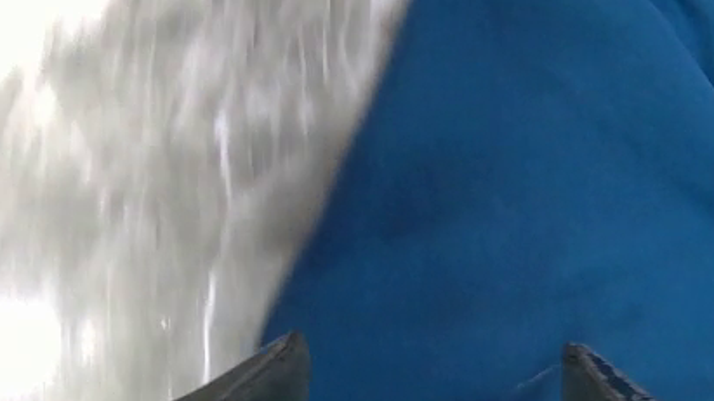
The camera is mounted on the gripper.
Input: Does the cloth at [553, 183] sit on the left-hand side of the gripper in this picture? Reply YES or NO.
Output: NO
